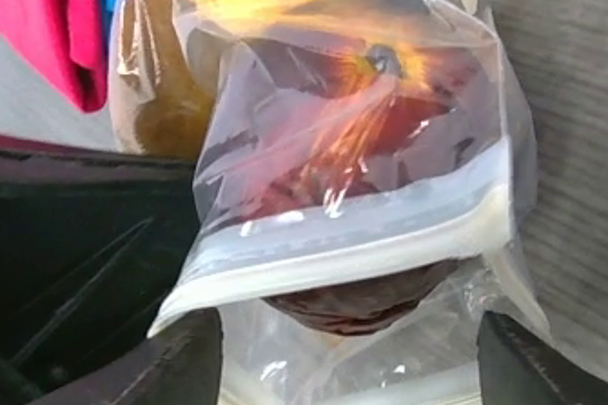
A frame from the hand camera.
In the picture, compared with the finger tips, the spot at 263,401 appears lower.
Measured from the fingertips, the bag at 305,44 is 6 centimeters away.
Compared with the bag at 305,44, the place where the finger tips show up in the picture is lower.
